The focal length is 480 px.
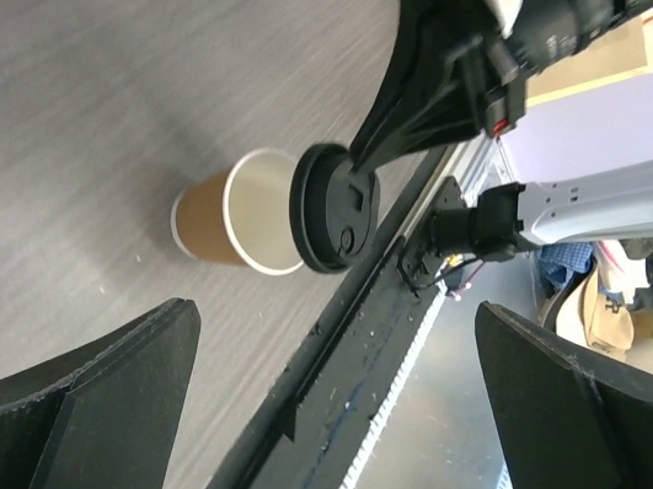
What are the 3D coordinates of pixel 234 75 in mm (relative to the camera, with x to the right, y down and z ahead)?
(-83, -152, 440)

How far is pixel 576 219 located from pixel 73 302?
1.530 ft

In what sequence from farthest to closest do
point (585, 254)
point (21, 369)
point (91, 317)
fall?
point (585, 254)
point (91, 317)
point (21, 369)

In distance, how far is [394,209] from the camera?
620 mm

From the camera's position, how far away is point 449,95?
0.861 feet

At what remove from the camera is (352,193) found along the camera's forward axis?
0.32m

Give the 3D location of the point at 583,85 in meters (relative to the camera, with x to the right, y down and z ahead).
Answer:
(0.305, -0.189, 0.558)

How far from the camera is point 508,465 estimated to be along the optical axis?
0.12 metres

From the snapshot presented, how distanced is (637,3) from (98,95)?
13.21 inches

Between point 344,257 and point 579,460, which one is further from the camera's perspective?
point 344,257

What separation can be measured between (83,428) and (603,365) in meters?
0.10

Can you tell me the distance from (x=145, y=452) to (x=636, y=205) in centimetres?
48.1

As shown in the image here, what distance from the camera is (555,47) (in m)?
0.23

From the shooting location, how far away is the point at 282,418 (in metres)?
0.46

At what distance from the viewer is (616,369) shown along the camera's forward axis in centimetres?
8.8

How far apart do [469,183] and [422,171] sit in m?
0.13

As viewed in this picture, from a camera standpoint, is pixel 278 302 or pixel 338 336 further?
pixel 338 336

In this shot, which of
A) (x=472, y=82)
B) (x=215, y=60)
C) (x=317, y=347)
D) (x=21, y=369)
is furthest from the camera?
(x=317, y=347)

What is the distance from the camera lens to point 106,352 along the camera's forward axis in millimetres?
100

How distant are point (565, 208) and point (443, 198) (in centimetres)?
20.5

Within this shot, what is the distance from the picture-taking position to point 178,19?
0.40m

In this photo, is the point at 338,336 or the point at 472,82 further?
the point at 338,336

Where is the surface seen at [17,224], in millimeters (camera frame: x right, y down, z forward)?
(-193, -13, 307)
